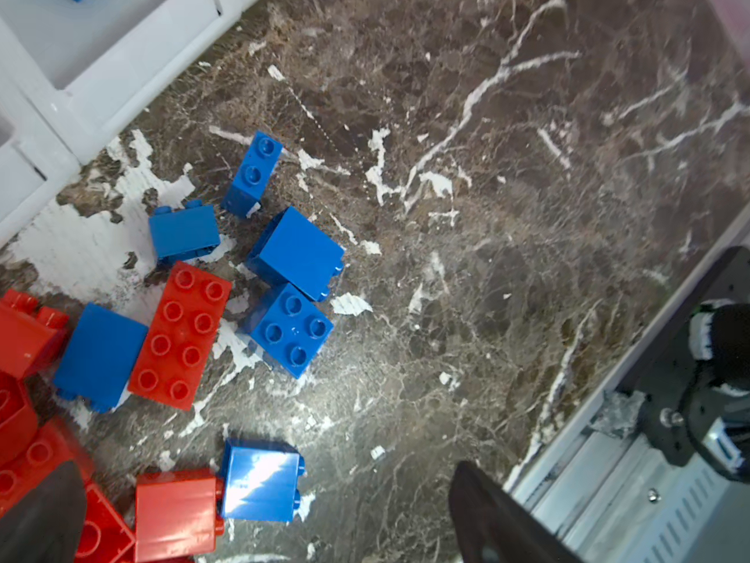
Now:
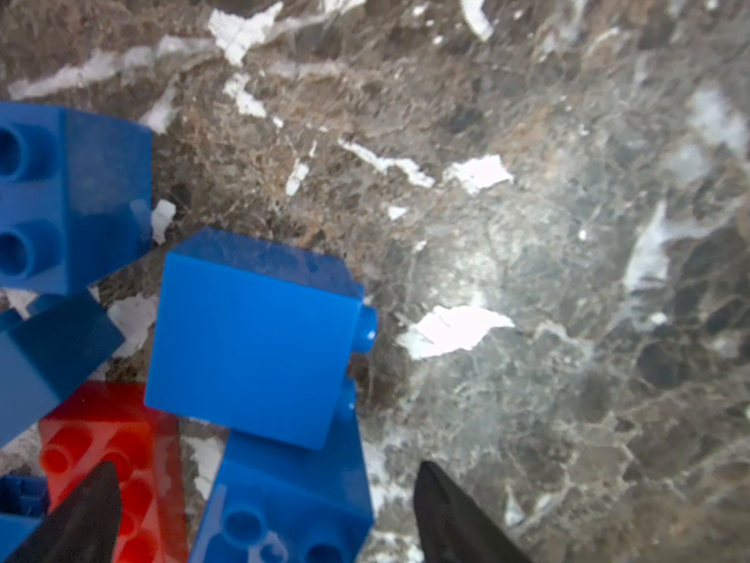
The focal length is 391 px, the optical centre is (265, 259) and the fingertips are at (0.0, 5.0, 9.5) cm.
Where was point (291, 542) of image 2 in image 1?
[308, 321]
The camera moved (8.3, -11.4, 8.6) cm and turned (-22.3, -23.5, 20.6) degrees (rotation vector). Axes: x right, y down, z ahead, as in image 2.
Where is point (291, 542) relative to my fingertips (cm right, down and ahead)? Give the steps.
In image 1: (308, 321)
Lens distortion: small
With the camera's turn undone = (308, 321) rotated by (22.3, 23.5, -20.6) degrees = (484, 109)
Shift in y = 109 - 542 = -433 px
Pixels from centre = 109 - 259 = -150 px
Depth = (focal length * move down - pixels from centre * move ahead) / shift = (391 * (-11.4) - (-150) * 8.6) / (-433) = (-4457.4 - (-1290)) / (-433) = -3167.4 / (-433) = 7.3 cm
Right of the camera ≈ 0.5 cm
Down from the camera ≈ 5.0 cm
Offset = (right, down, depth) - fingertips = (0.5, 5.0, 7.3) - (0.0, 5.0, 9.5) = (0.5, 0.0, -2.2) cm
Would the fingertips close on that exact spot? maybe
